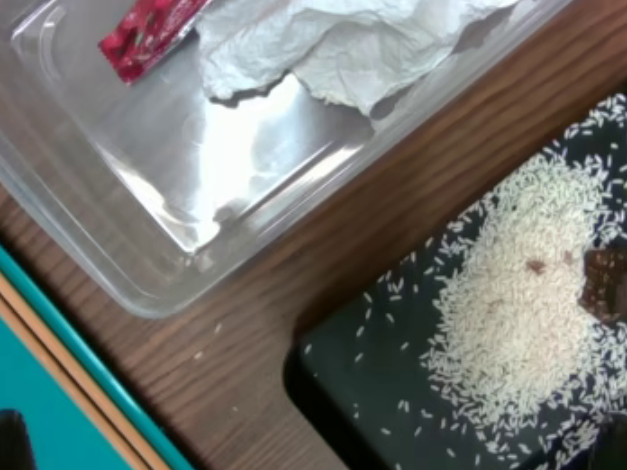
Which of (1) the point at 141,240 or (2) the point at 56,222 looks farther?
(1) the point at 141,240

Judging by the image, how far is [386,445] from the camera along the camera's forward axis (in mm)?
353

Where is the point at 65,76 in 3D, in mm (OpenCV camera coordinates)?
(-138, -88, 322)

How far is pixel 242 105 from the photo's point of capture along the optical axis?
0.330 metres

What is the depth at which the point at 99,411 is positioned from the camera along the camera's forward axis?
0.338 meters

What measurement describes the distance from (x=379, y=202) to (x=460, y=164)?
0.053 metres

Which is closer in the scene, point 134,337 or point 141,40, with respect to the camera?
point 141,40

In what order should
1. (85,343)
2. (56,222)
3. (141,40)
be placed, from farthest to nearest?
(85,343)
(141,40)
(56,222)

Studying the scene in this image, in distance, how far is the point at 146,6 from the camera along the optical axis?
29.1 cm

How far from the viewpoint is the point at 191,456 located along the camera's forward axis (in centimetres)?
35.0

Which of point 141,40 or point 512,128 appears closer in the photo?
point 141,40

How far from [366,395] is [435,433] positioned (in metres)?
0.048

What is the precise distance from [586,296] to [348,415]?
158mm

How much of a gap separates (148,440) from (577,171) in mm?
296

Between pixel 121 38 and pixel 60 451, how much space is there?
0.239m

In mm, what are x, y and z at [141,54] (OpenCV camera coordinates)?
(-89, -93, 300)

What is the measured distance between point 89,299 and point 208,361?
7.8 centimetres

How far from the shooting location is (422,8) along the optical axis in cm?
27.8

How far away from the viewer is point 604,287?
13.30 inches

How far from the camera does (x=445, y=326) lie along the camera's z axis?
34.7cm

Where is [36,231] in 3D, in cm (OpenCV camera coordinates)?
(-15.9, -0.2, 33.3)

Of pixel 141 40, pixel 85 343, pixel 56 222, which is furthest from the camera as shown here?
pixel 85 343

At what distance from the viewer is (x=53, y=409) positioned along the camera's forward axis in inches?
13.36
